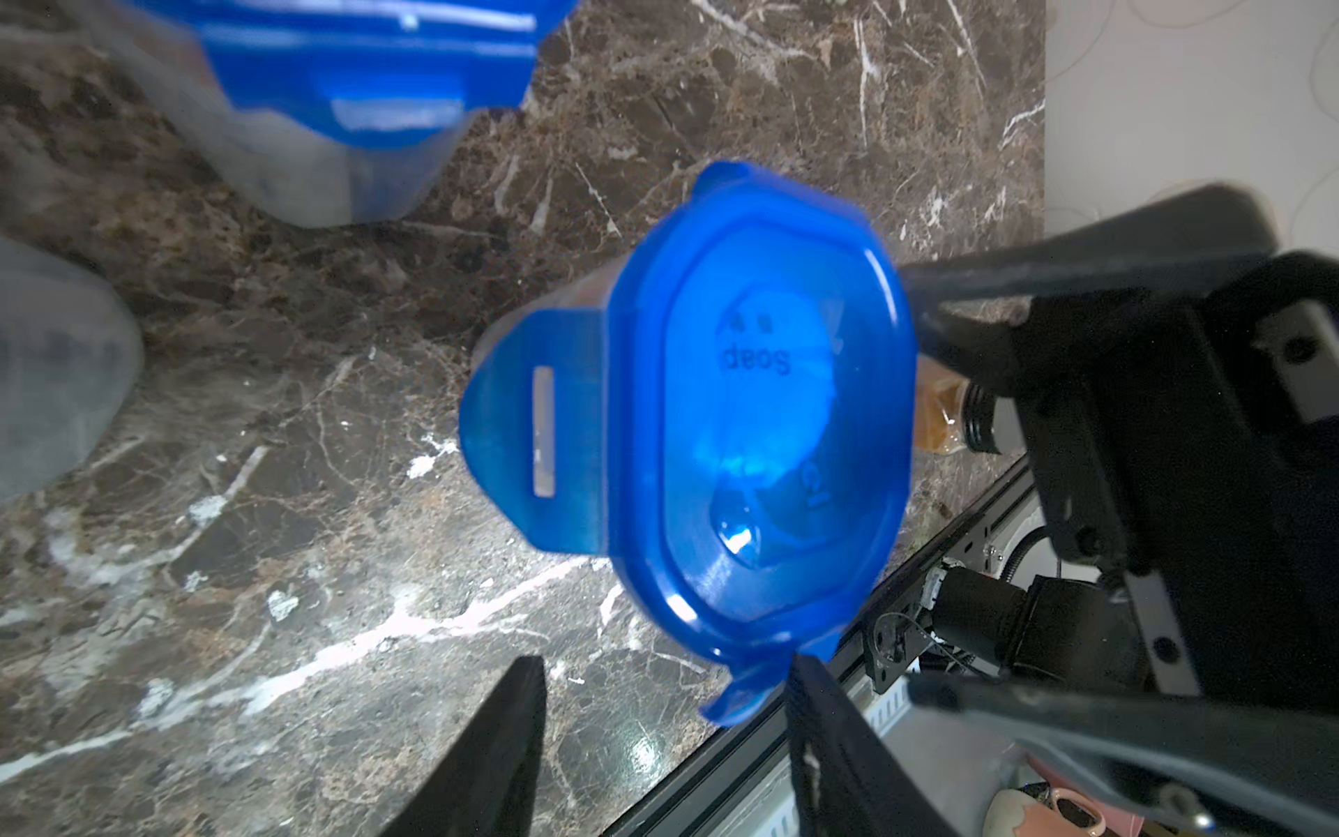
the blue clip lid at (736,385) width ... 3.1 in.
